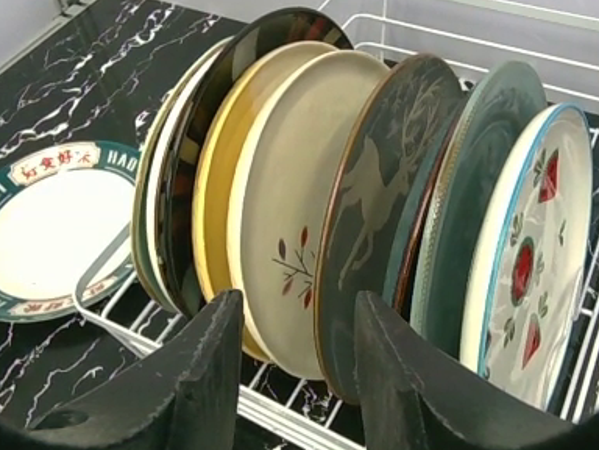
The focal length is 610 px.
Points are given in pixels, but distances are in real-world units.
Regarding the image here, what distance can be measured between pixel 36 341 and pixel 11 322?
0.031m

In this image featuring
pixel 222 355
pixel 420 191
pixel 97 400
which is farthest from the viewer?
pixel 420 191

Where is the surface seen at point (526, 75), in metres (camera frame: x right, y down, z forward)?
(0.126, -0.083, 0.337)

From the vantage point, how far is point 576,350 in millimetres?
432

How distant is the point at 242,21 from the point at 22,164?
0.315 metres

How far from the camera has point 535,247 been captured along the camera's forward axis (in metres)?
0.364

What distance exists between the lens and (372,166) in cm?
31.1

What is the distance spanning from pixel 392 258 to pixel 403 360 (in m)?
0.181

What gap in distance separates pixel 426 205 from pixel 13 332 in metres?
0.379

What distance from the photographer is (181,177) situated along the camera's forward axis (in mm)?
322

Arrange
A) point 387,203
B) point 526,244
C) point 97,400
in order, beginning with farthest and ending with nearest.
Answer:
point 526,244, point 387,203, point 97,400

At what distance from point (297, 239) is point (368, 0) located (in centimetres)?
36.4

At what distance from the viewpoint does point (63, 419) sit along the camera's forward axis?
0.075 meters

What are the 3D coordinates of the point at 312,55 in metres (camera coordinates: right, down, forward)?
(0.008, -0.102, 0.368)

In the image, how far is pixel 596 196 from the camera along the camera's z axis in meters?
0.519

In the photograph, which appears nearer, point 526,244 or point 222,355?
point 222,355

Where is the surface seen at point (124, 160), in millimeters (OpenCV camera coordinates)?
(-167, -62, 584)

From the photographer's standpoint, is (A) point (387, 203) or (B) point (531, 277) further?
(B) point (531, 277)

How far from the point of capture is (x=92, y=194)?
0.570 m

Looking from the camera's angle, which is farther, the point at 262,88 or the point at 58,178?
the point at 58,178

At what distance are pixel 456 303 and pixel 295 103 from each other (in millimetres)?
139

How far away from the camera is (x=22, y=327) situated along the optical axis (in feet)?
1.622

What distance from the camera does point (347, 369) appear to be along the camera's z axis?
31.5cm
